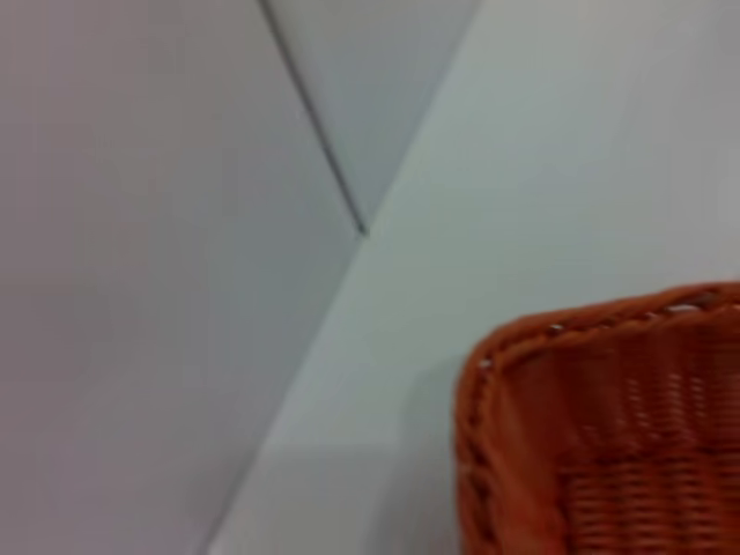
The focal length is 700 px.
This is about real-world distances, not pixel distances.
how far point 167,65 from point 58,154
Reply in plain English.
Roughly 6.7 cm in a straight line.
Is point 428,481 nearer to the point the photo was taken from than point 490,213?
yep
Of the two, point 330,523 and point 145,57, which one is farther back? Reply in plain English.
It's point 330,523.
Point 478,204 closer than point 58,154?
nope
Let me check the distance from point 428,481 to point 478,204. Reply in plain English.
approx 20.4 cm
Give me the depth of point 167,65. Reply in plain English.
It's about 30.8 cm away.
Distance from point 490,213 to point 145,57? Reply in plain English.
roughly 27.9 cm
